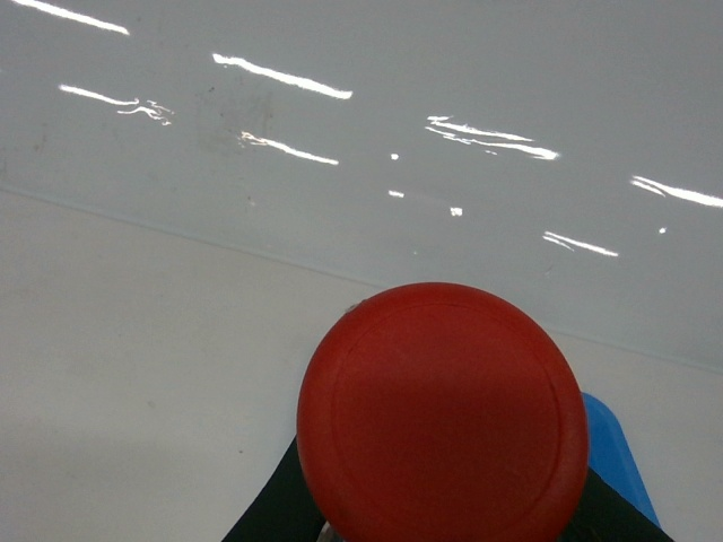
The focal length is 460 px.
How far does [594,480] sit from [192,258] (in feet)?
1.567

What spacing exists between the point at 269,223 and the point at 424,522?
0.473 m

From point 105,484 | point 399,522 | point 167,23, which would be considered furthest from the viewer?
point 167,23

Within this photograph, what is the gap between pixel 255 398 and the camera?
0.375 meters

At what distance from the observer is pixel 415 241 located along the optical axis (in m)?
0.521

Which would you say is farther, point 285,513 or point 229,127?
point 229,127

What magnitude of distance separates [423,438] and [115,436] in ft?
1.100

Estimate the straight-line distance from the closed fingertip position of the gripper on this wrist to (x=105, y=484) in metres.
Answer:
0.295

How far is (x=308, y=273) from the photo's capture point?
1.696ft

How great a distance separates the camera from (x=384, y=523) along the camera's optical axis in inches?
2.39

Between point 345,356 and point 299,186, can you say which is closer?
point 345,356

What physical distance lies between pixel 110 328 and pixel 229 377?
0.113 metres

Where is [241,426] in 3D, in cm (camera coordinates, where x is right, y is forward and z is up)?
(-10.0, 35.4, -11.6)

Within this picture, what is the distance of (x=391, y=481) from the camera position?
6.3 cm

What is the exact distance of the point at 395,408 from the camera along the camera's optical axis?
63mm

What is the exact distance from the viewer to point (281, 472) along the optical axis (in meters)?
0.067

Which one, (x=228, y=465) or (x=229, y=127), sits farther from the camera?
(x=229, y=127)

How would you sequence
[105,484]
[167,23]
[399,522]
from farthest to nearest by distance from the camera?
1. [167,23]
2. [105,484]
3. [399,522]

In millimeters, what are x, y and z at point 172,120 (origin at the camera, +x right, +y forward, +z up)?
(-208, 481, 168)

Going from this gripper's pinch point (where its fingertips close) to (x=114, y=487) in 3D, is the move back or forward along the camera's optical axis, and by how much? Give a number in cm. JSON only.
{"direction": "forward", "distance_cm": 20.0}

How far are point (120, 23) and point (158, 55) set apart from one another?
0.151 feet

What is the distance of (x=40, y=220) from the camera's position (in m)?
0.471

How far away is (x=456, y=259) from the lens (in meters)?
0.532

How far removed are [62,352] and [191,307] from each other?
107mm

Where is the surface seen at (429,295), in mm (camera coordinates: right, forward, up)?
(9, 68, -3)

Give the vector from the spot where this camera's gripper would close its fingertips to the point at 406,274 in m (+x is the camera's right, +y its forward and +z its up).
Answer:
(0.034, 0.432, 0.027)

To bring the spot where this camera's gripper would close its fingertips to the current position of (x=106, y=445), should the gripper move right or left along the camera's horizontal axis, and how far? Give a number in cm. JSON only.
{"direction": "left", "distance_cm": 19.3}
